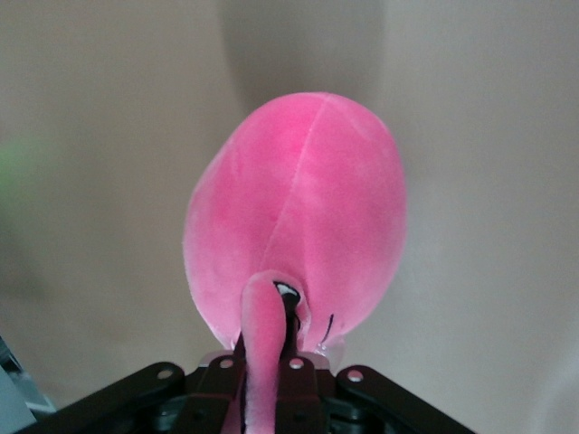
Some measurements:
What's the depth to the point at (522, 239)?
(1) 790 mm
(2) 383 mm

2

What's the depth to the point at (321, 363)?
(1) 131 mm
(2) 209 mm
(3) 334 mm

1

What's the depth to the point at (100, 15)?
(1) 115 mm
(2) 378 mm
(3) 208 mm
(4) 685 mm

2

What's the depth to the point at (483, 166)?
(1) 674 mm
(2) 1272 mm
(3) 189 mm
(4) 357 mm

4

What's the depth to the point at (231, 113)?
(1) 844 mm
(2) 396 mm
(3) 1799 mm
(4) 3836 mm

2

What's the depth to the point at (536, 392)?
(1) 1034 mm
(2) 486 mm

2

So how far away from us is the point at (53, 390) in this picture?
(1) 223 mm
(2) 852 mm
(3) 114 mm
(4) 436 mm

2

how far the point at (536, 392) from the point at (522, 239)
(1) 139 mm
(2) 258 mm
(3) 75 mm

2

